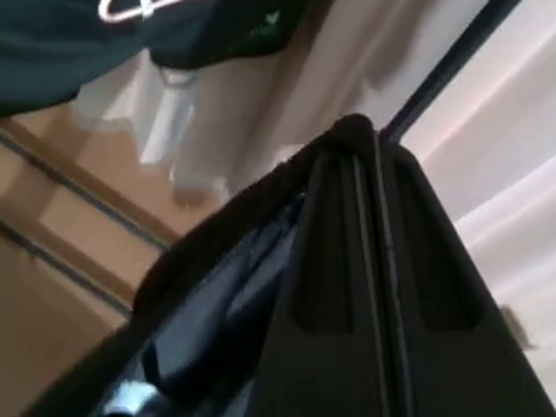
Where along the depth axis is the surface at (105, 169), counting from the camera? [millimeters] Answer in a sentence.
The surface at (105, 169) is at a depth of 1383 mm.
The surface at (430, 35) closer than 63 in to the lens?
Yes
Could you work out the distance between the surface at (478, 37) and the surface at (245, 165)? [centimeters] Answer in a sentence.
Going straight from the surface at (478, 37) to the surface at (245, 165) covers 83.6 cm.
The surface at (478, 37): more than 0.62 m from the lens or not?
No
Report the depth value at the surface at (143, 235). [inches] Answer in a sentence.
The camera sees the surface at (143, 235) at a depth of 52.7 in.
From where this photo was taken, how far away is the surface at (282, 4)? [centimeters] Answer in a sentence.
Relative to the camera, the surface at (282, 4) sits at a depth of 76.9 cm.
